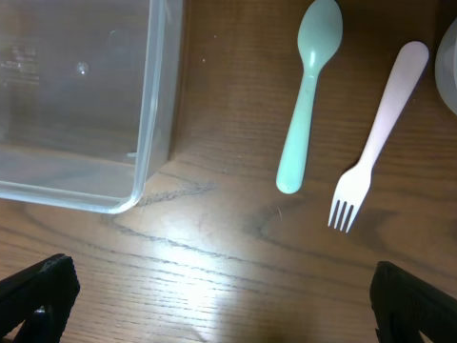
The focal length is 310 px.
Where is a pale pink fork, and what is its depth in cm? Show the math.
Position in the image: (351, 187)
Endpoints: (334, 227), (419, 41)
Span in the image = sqrt((419 - 334)^2 + (227 - 41)^2) = 205 px
Physical span: about 16.2 cm
Distance from the camera = focal length * physical span / span in the image = 310 * 16.2 / 205 = 24.5 cm
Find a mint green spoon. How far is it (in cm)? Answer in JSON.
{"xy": [320, 34], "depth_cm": 23.9}
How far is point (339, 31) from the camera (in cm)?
24.0
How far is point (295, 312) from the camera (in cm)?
29.0
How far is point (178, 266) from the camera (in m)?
0.295
